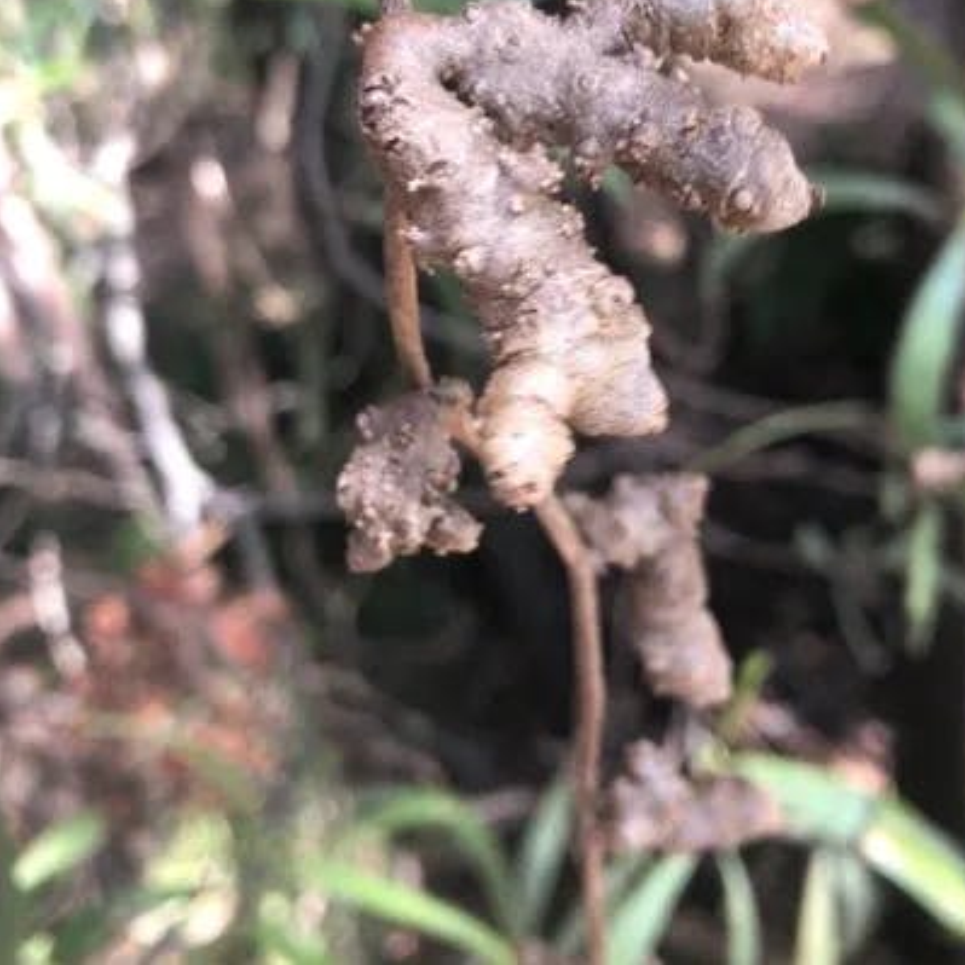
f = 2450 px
For the plant stem near [422, 366] versus the narrow grass blade near [929, 344], closer to the camera is the plant stem.
The distance between the lens and the knobby tuber near [598, 117] is 28 cm.
The scene depth at pixel [189, 354] is 75 cm.
In the depth comparison of pixel [559, 654] and the green leaf near [876, 838], the closer one is the green leaf near [876, 838].
From where the picture was taken, pixel [88, 579] is about 64 cm away.
